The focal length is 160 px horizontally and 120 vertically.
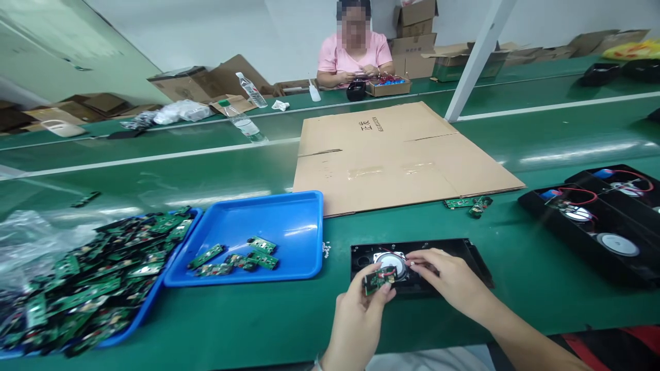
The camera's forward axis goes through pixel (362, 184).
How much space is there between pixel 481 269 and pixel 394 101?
1235 millimetres

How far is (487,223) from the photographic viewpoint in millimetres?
377

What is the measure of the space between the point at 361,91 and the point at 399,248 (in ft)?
3.559

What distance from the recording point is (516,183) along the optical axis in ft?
1.418

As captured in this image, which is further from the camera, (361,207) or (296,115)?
(296,115)

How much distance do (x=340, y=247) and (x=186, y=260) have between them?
1.210 ft

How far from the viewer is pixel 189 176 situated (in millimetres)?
617

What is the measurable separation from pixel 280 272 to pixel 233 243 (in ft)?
0.585

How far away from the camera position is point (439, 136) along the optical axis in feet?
1.996

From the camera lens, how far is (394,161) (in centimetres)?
53.8

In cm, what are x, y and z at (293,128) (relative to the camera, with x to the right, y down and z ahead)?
(-57.1, -61.6, 133.9)

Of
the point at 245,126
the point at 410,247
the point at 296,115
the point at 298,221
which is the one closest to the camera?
the point at 410,247

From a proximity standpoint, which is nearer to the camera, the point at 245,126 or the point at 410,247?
the point at 410,247

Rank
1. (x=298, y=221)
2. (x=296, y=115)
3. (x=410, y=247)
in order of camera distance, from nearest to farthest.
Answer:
(x=410, y=247)
(x=298, y=221)
(x=296, y=115)

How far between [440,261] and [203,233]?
560 millimetres

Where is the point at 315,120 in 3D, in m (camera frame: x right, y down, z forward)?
(-0.228, -0.413, 0.784)

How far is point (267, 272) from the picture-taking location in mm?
345

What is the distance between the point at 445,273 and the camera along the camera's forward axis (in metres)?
0.217

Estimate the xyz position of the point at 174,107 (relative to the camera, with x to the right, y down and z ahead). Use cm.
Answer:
(-116.2, -63.1, 99.4)

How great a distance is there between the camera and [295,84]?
6.358 feet

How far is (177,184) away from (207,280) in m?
0.521

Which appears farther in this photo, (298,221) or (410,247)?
(298,221)

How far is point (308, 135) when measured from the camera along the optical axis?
0.701 metres
